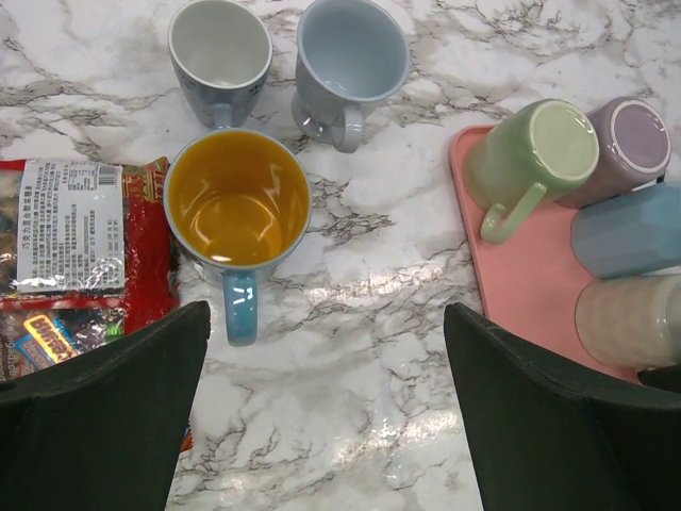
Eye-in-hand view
Taking the red snack packet at (x=75, y=245) as the fixed target, in which direction, right or left, must the tray at (x=511, y=272) travel within the frame?
a) left
b) right
a
Does the red snack packet at (x=75, y=245) have to move farther from or closer to the camera to get to the tray at (x=511, y=272)?
a) farther
b) closer
a
